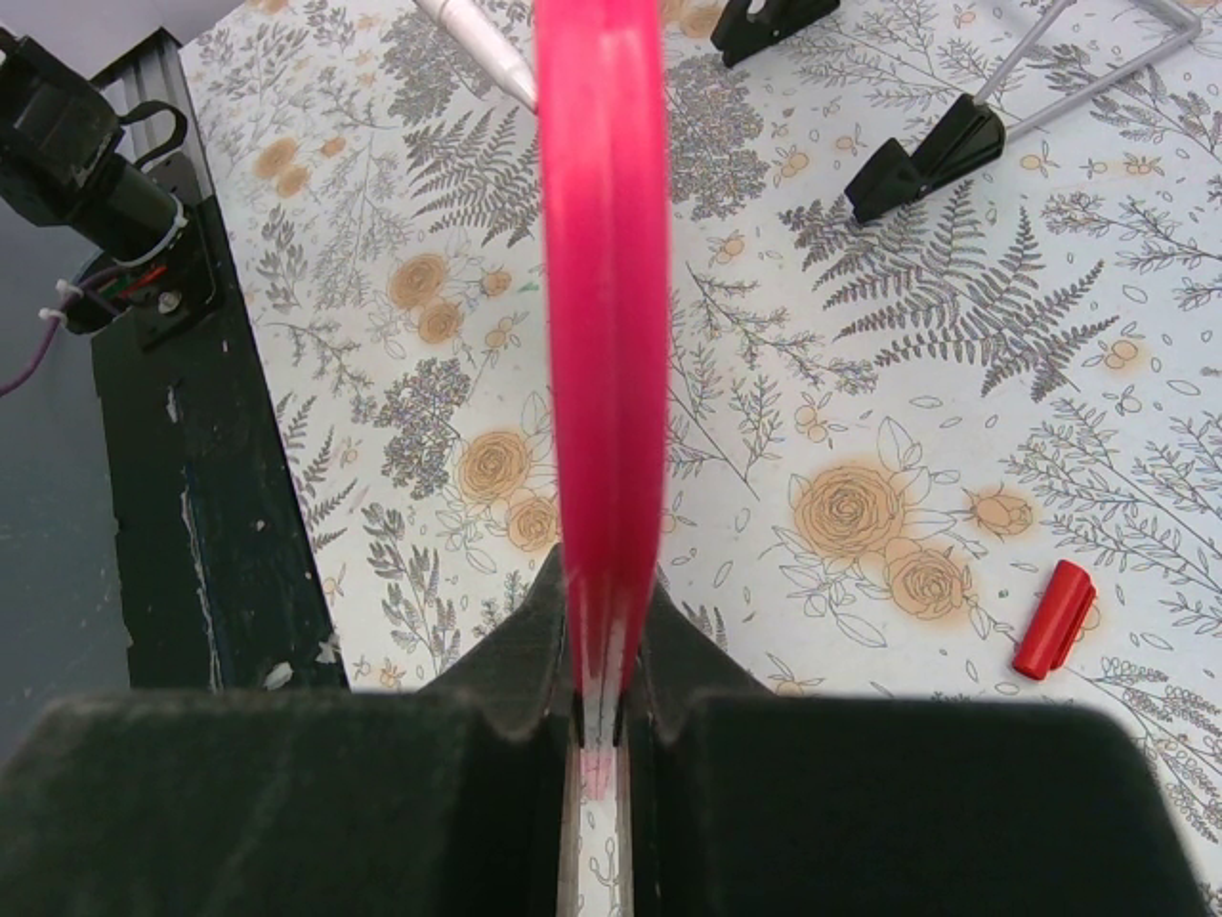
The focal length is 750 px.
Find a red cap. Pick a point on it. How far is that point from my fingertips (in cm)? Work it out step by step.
Where the fingertips would meet: at (604, 563), depth: about 14.9 cm
Red cap: at (1054, 619), depth: about 25.6 cm
Forward = object depth - fingertip depth = 25.6 - 14.9 = 10.7 cm
Right of the fingertips: about 15.4 cm
Down from the fingertips: about 3.3 cm
Distance = sqrt(forward^2 + right^2 + down^2) = sqrt(10.7^2 + 15.4^2 + 3.3^2) = 19.0 cm
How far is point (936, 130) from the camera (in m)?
0.340
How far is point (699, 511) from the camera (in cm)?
32.7
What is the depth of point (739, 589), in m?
0.306
